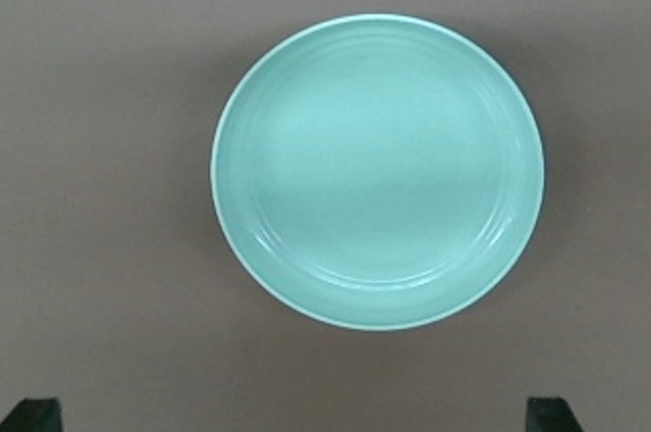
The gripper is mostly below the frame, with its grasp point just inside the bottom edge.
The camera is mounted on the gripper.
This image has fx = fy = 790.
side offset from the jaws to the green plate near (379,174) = 3.0 cm to the right.
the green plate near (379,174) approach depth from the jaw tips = 32.4 cm.
